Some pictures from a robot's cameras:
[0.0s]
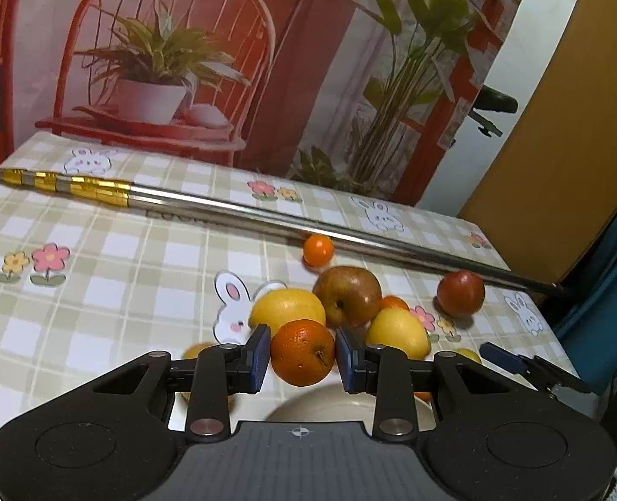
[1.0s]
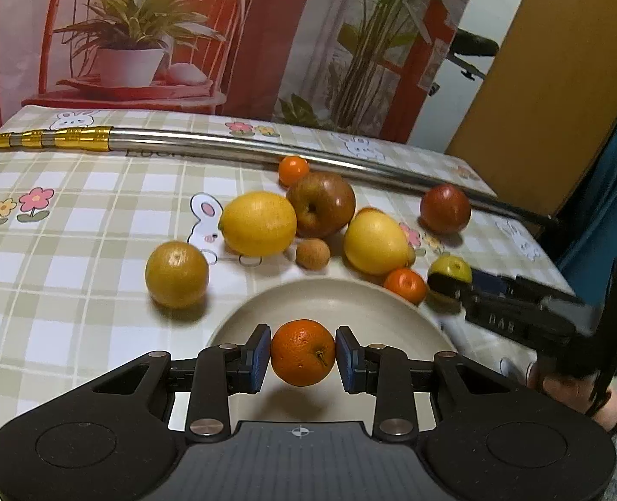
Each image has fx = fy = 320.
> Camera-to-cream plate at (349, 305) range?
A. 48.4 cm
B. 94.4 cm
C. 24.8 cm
C
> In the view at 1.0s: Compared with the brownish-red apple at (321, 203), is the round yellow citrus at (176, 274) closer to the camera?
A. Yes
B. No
A
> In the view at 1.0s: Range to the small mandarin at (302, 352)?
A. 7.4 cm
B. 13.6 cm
B
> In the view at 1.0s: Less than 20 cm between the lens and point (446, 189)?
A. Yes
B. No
B
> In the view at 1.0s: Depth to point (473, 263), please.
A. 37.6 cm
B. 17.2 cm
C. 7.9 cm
A
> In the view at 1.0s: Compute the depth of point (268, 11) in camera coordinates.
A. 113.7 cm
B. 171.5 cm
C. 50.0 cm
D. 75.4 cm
C
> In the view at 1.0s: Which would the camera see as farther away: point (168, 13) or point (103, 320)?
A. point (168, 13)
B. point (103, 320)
A
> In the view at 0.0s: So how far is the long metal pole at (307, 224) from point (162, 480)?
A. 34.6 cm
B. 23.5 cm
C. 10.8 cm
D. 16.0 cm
A
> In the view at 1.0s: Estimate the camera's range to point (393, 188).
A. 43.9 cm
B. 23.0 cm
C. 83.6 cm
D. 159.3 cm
A
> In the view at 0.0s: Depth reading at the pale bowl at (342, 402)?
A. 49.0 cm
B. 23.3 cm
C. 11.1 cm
B
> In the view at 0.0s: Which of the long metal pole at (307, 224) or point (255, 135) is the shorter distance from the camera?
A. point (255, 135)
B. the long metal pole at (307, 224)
B
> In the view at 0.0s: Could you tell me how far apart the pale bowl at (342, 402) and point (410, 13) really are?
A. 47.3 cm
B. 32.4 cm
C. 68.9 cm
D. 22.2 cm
C
